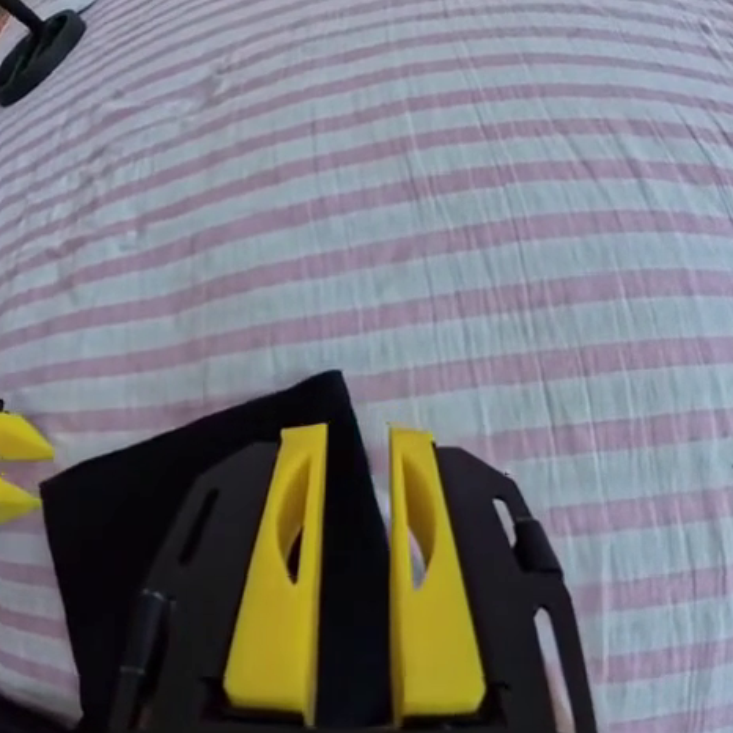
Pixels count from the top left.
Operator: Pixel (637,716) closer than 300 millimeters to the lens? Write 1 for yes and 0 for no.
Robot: 1
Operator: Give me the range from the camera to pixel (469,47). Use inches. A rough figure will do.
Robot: 10 inches or so.
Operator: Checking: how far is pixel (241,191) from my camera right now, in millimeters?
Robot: Maybe 258 millimeters.
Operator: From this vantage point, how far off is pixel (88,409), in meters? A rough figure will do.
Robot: Close to 0.24 meters.
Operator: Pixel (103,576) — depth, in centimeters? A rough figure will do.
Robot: Approximately 20 centimeters.
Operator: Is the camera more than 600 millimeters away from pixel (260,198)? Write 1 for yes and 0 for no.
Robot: 0
